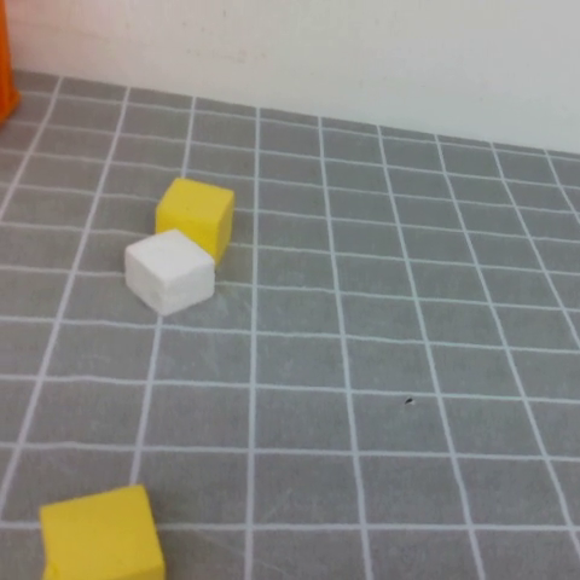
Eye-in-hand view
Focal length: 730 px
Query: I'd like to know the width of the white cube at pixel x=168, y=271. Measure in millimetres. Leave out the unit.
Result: 44
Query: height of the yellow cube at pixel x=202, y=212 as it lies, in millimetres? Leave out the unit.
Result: 34
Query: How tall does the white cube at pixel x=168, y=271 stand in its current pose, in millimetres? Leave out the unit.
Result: 27
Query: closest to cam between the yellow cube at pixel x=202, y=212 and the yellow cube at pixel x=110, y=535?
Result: yellow cube at pixel x=110, y=535
